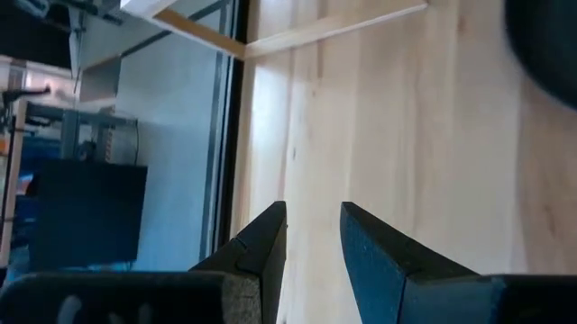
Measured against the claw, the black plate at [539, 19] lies right.
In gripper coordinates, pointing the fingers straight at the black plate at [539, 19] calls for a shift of 15.9 cm right and 8.1 cm up.
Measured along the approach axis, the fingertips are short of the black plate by 12.3 cm.
